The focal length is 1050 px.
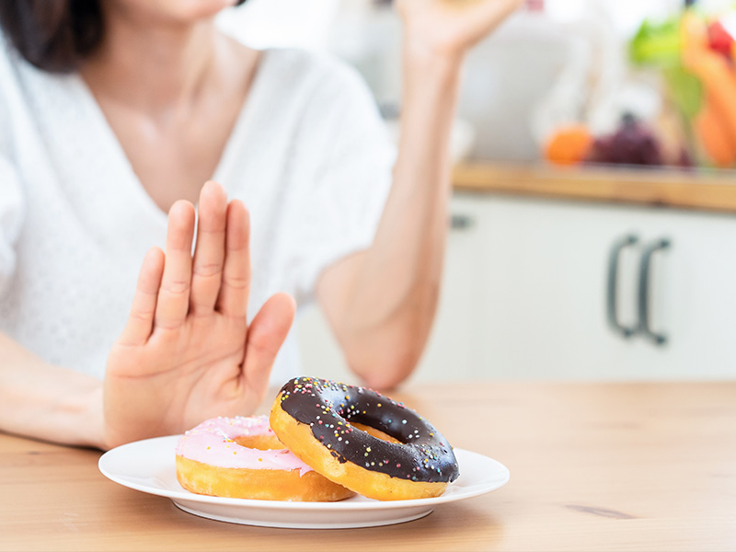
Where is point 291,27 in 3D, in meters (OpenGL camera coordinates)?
(-0.21, 0.67, -2.85)

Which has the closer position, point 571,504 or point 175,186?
point 571,504

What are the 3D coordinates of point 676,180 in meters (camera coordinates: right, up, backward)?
(0.43, 0.13, -1.46)

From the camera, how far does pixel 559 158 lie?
82.0 inches

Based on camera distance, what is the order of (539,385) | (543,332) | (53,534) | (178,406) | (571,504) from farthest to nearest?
(543,332), (539,385), (178,406), (571,504), (53,534)

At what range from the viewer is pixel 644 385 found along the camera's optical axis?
3.31 ft

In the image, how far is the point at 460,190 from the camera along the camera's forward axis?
207cm

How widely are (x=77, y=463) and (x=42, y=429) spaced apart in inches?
3.0

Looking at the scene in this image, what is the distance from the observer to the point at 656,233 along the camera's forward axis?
1527mm

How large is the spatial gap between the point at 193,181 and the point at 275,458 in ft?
2.65

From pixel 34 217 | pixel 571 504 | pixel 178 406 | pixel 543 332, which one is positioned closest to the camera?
pixel 571 504

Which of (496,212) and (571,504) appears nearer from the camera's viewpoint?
(571,504)

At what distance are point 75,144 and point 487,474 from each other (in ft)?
2.61

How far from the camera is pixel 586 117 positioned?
232 cm

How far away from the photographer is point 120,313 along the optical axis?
4.05 ft

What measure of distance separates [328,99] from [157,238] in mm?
304

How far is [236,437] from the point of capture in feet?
1.88

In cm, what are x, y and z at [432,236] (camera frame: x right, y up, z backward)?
(7, 4, -111)

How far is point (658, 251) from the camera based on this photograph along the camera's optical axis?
1.53 metres

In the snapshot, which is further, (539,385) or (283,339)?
(539,385)

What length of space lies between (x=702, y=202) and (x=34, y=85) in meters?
0.86

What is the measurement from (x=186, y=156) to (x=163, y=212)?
0.09 meters

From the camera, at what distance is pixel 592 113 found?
2330 mm
